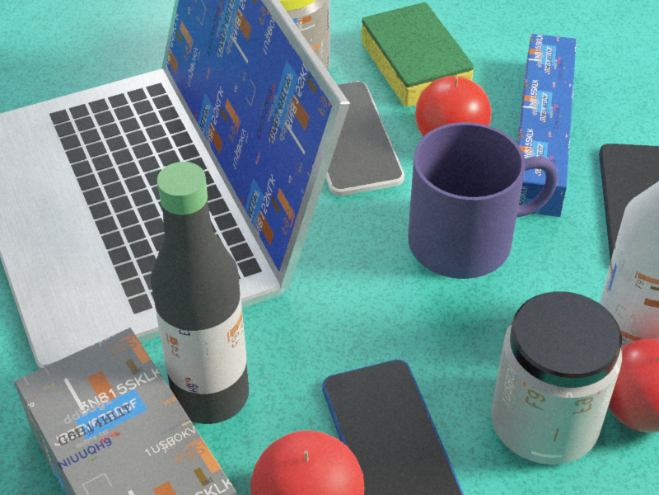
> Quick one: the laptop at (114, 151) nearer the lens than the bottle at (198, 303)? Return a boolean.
false
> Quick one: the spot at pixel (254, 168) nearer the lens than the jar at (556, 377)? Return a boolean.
false
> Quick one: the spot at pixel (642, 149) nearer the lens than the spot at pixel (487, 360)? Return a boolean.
false
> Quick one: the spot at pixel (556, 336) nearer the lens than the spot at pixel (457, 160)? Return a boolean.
true
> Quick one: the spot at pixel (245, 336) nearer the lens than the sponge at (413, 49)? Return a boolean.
true
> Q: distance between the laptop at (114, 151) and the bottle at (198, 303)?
The distance is about 13.0 inches.
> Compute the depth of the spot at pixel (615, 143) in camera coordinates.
Depth: 41.9 inches.
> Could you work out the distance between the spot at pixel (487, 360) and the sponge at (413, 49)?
roughly 13.9 inches
